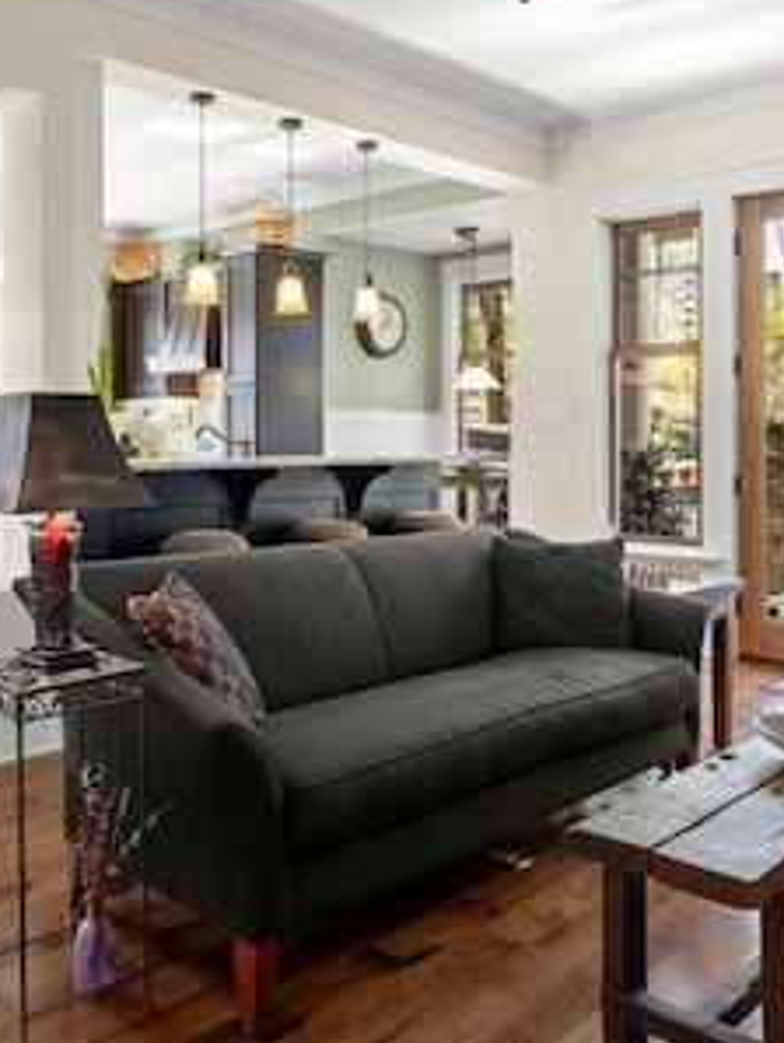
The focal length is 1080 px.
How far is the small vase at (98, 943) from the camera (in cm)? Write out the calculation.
Opposite edges: (93, 902), (93, 996)
Real size ≈ 20.6 cm
Size in pixels = 996 - 902 = 94 px
Distance = focal length * real size / size in pixels = 1080 * 20.6 / 94 = 236.7 cm
